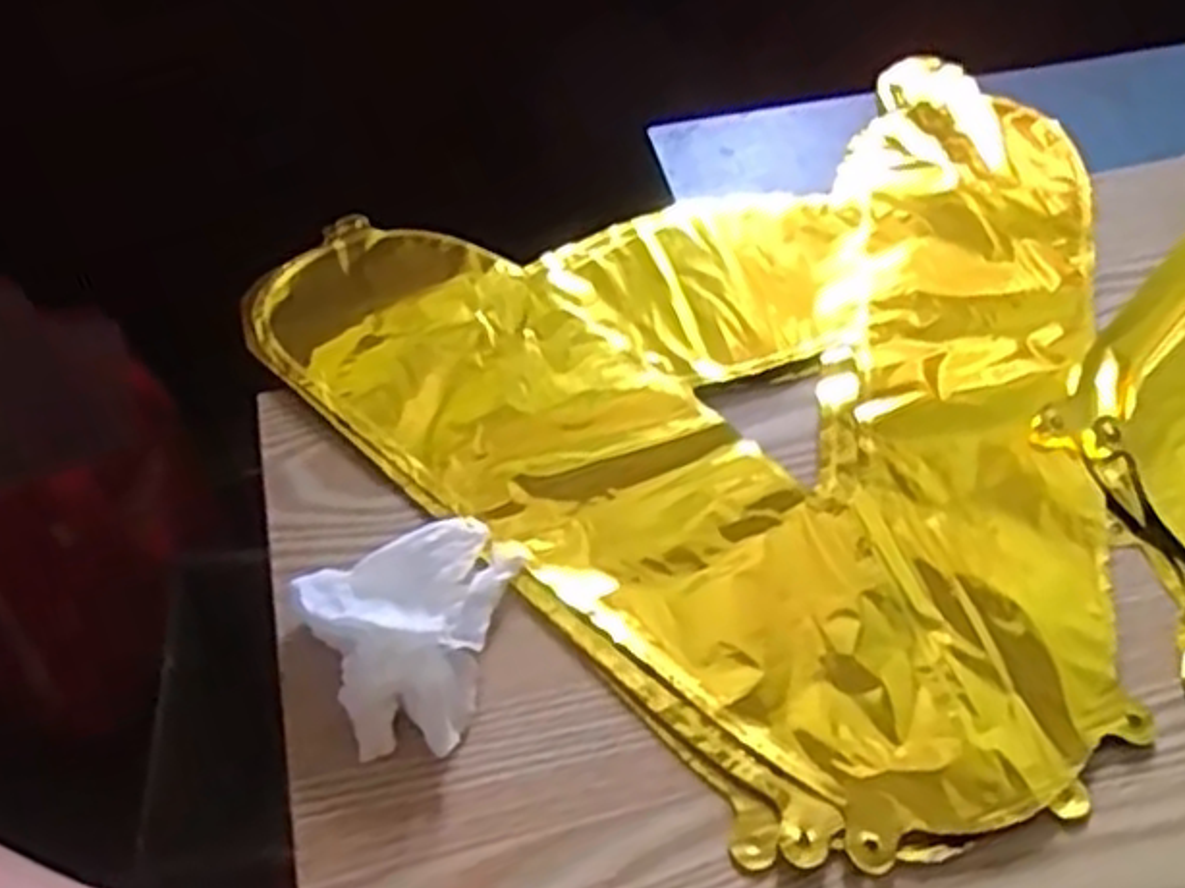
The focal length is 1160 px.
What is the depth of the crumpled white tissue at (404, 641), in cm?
40.5
